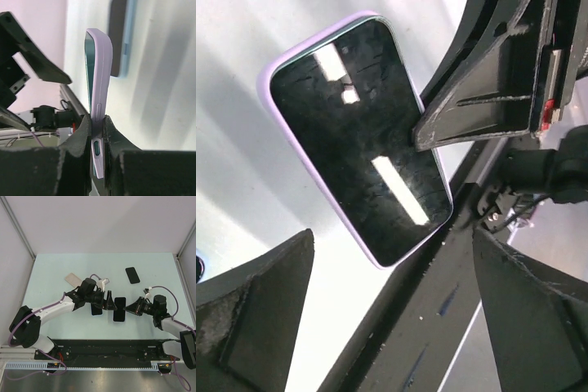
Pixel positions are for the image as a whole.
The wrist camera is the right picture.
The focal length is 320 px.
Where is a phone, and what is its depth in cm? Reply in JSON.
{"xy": [356, 138], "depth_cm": 17.6}
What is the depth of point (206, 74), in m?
0.217
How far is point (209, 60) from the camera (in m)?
0.217
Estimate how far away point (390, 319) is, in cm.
34.3
